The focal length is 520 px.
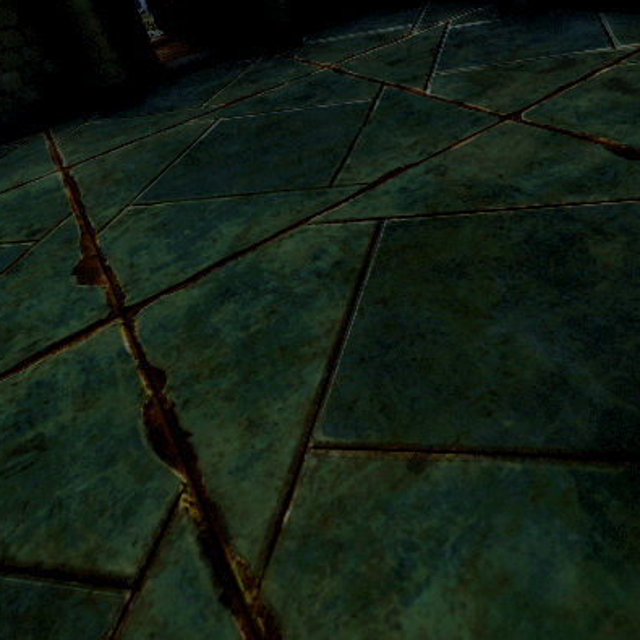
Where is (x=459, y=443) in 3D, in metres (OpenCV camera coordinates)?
(0.72, 0.60, 2.69)

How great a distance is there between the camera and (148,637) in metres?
2.49

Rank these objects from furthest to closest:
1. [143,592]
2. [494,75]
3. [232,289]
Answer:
1. [494,75]
2. [232,289]
3. [143,592]

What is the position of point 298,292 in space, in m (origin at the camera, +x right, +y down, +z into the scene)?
(-0.14, -0.23, 3.91)

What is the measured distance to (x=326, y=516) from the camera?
263 centimetres

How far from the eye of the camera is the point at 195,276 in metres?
4.43

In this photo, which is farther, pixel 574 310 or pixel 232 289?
pixel 232 289

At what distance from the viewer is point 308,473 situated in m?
2.82

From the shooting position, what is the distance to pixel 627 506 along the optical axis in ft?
7.43

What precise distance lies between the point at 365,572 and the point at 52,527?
1.68 metres

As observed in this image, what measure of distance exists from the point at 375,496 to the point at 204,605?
85 centimetres

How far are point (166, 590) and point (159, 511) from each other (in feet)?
1.32

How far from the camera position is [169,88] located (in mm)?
9245

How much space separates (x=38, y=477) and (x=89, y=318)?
141cm

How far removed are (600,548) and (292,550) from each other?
1322mm

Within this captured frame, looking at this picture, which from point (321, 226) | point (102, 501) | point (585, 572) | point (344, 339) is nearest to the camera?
point (585, 572)

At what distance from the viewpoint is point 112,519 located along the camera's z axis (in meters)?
2.95

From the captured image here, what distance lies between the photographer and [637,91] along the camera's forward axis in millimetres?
4946

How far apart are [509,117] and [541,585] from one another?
4.61 m

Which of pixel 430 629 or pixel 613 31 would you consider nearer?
pixel 430 629

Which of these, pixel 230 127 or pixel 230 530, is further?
pixel 230 127

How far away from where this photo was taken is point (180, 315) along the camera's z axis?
13.4 feet

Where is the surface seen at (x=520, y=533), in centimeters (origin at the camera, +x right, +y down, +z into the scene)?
(87, 90, 232)
